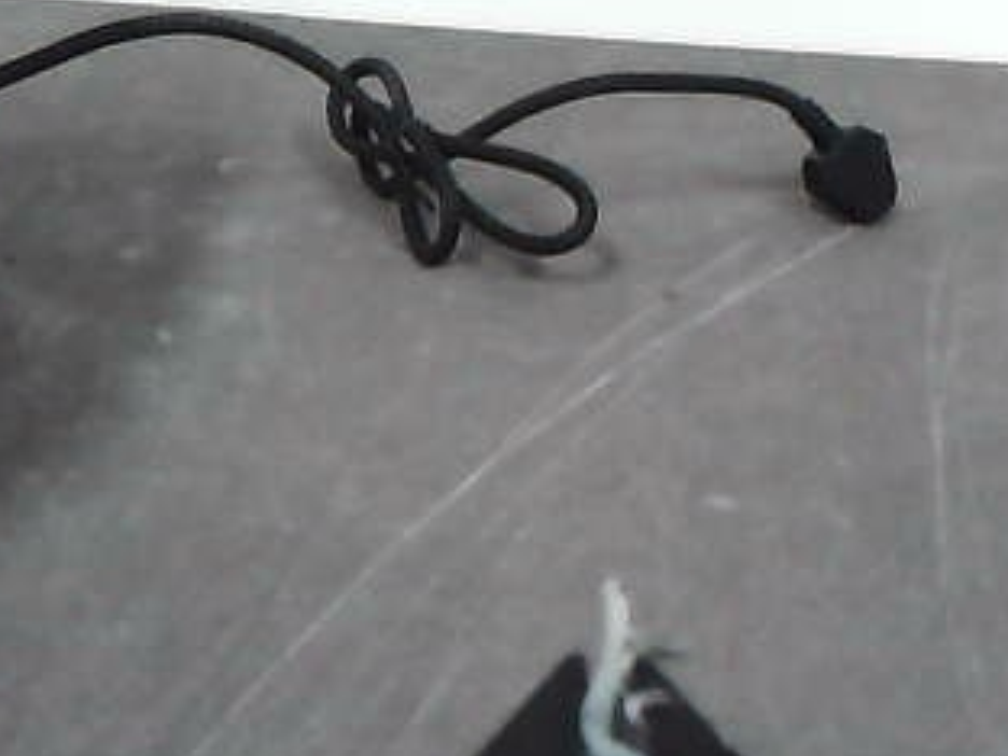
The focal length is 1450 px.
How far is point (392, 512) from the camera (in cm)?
38.0
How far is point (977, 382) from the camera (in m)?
0.461
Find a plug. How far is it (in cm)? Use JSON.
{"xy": [848, 172], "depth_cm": 54.8}
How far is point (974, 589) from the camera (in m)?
0.371
